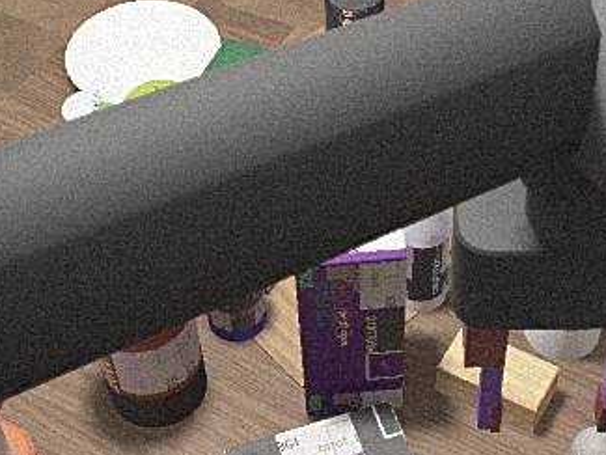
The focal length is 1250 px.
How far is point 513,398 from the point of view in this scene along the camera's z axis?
0.906 metres

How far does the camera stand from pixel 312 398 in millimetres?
922

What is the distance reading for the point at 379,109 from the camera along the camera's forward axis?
16.01 inches

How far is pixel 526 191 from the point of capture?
1.860 feet

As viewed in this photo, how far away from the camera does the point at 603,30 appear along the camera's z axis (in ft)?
1.449

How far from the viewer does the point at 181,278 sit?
1.258 feet

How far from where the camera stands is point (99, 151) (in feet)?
1.243

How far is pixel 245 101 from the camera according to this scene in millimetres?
397

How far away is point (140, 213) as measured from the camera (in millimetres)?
373
